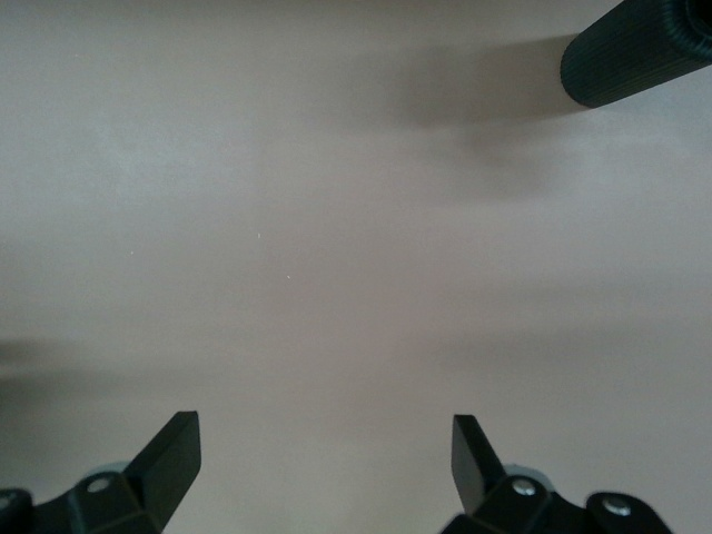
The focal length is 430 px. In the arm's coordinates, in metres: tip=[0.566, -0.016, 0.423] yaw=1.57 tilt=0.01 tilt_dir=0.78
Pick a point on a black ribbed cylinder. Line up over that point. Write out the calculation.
Black ribbed cylinder: pixel (646, 43)
Where the gripper would land: (345, 274)
Error right in the image ≈ 0.277 m
Error up in the image ≈ 0.228 m
Image right, in the arm's axes = (cos(yaw), sin(yaw)) = (cos(1.57), sin(1.57)) = (0.001, 1.000)
Image up, in the arm's axes = (-sin(yaw), cos(yaw)) = (-1.000, 0.001)
Move = error right × image right + error up × image up = 0.277 × (0.001, 1.000) + 0.228 × (-1.000, 0.001) = (-0.228, 0.277) m
New position = tip + move = (0.566, -0.016) + (-0.228, 0.277) = (0.338, 0.261) m
Distance to move = √((-0.228)² + 0.277²) = 0.359 m
Lined up to begin with (within 0.02 m)? 0.359 ≥ 0.02, so no
